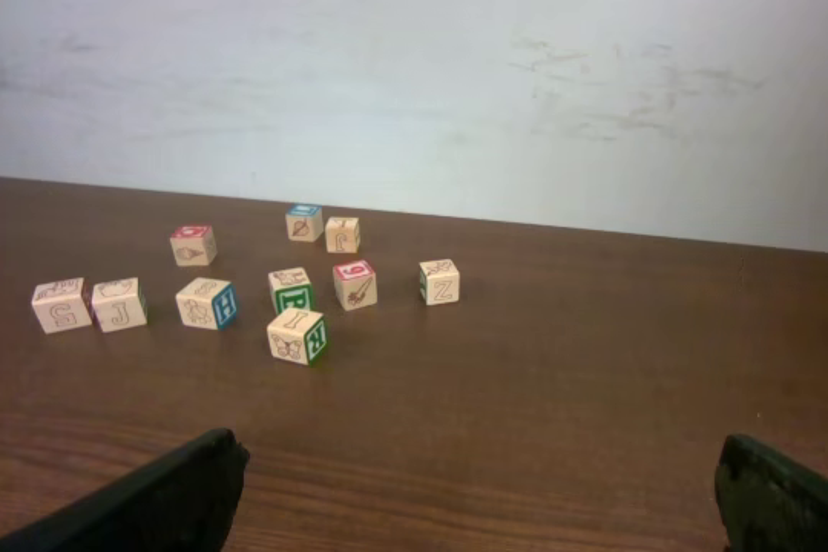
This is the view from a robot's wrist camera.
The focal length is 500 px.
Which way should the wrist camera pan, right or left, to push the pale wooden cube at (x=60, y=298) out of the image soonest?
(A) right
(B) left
A

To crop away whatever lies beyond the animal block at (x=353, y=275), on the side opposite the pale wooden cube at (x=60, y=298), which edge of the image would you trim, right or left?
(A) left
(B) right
B

